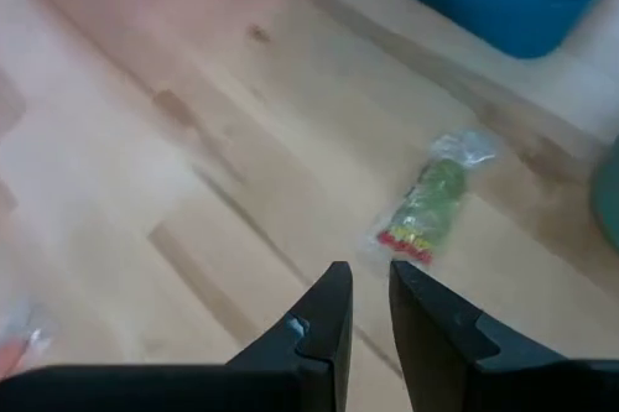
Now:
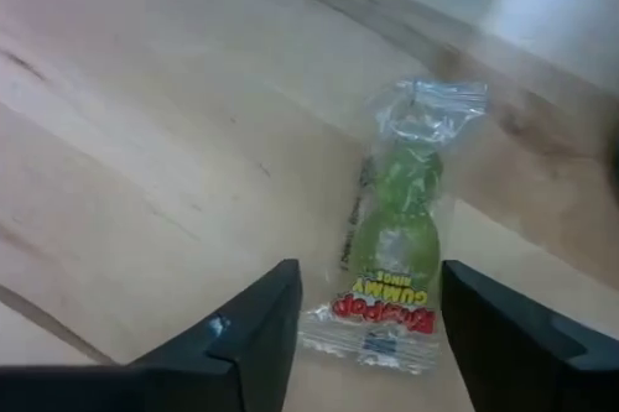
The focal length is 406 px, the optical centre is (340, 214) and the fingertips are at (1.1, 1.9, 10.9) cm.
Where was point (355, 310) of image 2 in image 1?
[388, 241]
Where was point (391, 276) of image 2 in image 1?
[413, 229]
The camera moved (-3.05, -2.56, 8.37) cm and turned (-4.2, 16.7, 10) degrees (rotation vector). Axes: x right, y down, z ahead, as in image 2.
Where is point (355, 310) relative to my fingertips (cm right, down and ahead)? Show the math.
Match in image 1: (388, 241)
Lens distortion: small
Corrected for the turn = (388, 241) rotated by (4.2, -16.7, -10) degrees = (271, 213)
Parallax in y = 213 - 310 = -97 px
Pixels from centre = 213 - 214 = -1 px
Depth = (focal length * move down - pixels from centre * move ahead) / parallax = (406 * (-2.56) - (-1) * 8.37) / (-97) = (-1039.36 - (-8.37)) / (-97) = -1030.99 / (-97) = 10.6 cm
Right of the camera = (x - centre x) * depth / focal length = (355 - 340) * 10.6 / 406 = 0.4 cm
Down from the camera = (y - centre y) * depth / focal length = (310 - 214) * 10.6 / 406 = 2.5 cm
From the fingertips = (right, down, depth) - fingertips = (0.4, 2.5, 10.6) - (1.1, 1.9, 10.9) = (-0.7, 0.6, -0.3) cm
Between the fingers? yes
